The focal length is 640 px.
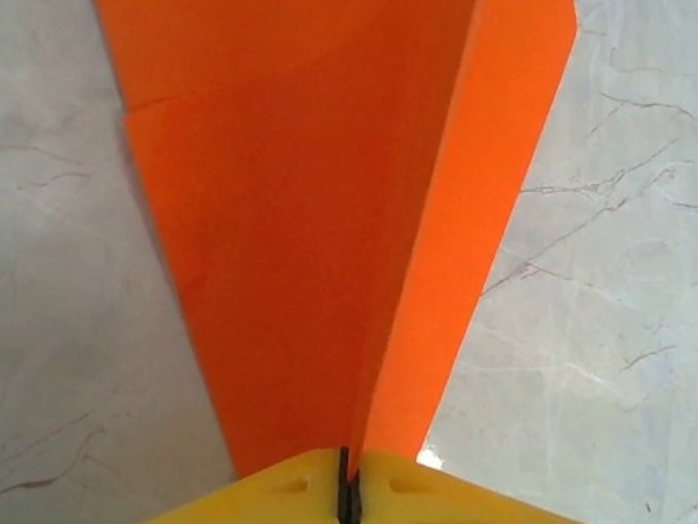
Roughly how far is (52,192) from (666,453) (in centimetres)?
13.9

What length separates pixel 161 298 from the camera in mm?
96

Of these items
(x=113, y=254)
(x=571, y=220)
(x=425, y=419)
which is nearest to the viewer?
(x=113, y=254)

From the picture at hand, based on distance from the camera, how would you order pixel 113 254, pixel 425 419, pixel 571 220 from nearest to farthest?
pixel 113 254
pixel 425 419
pixel 571 220

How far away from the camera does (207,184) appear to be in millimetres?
101

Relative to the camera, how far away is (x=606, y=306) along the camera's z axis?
0.461ft

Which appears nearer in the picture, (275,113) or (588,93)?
(275,113)

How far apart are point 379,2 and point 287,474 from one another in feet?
0.284

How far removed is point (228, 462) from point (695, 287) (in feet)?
0.394

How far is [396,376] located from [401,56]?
0.198 ft

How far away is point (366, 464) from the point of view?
83 millimetres

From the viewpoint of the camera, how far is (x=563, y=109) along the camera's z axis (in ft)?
0.454

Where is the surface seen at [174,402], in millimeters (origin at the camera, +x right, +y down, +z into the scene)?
(-26, 21, 96)

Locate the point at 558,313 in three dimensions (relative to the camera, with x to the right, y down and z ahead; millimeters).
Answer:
(44, 11, 134)

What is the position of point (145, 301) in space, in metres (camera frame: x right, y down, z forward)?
(-0.030, 0.006, 0.095)

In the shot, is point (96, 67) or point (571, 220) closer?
point (96, 67)

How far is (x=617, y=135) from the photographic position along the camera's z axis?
146 millimetres

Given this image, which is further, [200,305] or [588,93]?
[588,93]

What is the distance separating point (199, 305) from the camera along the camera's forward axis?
0.324 ft

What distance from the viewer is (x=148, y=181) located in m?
0.096

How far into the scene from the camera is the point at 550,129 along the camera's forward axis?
0.447ft

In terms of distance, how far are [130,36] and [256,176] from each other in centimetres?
2.9

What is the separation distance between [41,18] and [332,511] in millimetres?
79
